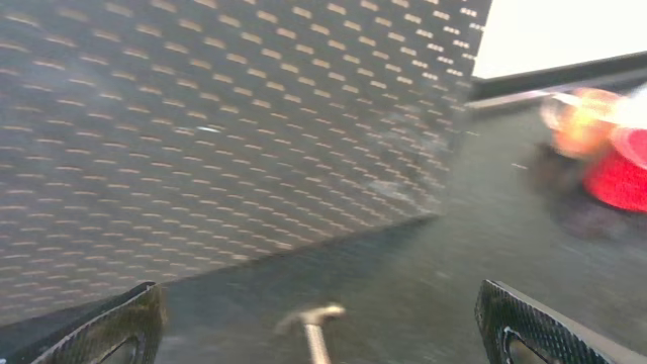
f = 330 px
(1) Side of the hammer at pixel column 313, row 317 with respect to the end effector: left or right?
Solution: Looks like left.
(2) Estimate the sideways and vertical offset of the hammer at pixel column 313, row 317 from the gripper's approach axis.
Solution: Shift 0.011m left and 0.203m down.
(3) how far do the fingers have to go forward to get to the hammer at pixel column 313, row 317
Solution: The hammer at pixel column 313, row 317 is 0.156m ahead.
